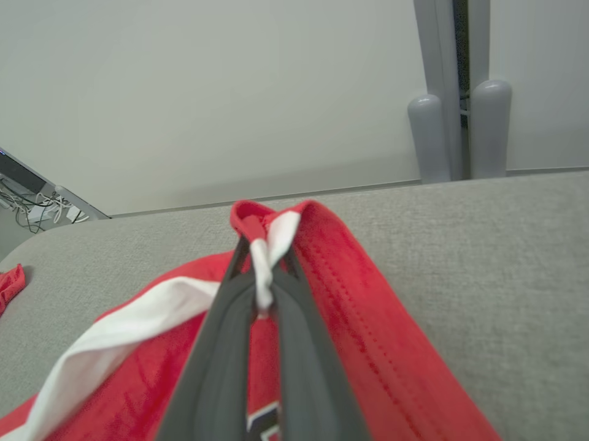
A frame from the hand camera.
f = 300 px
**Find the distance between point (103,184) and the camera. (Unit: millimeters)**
740 mm

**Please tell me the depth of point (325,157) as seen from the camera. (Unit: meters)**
0.475 m

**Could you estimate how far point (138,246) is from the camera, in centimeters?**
26.6 cm

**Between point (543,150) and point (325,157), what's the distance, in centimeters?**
27.2 cm

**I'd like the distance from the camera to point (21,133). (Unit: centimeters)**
62.0 cm

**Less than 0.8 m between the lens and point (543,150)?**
yes

